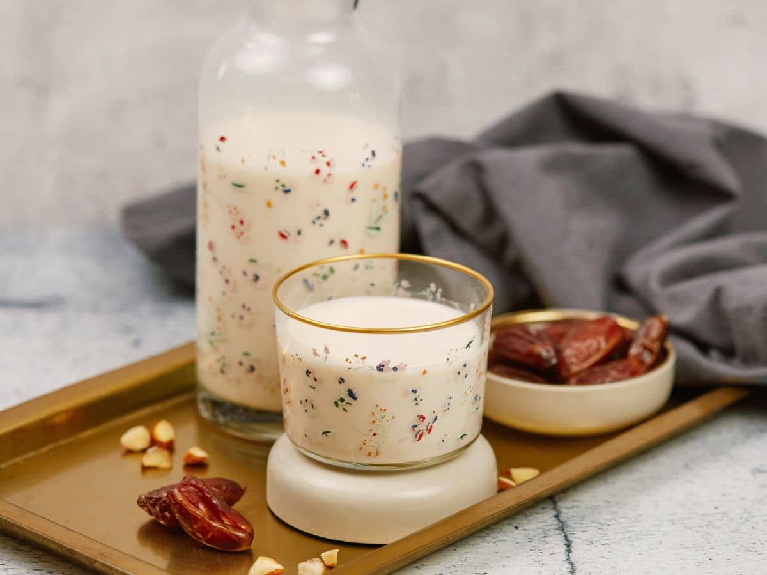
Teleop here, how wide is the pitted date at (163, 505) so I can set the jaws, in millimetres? That'd be about 19 mm.
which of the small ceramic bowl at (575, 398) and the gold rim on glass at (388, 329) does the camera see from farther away The small ceramic bowl sits farther back.
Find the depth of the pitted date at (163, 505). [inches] The camera is 25.7 in from the pitted date at (163, 505).
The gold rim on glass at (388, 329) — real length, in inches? It measures roughly 3.3 in.
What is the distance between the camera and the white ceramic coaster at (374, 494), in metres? Roughly 0.652 m.
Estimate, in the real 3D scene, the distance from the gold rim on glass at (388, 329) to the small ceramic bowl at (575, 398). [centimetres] Best guess: 14.0 cm.
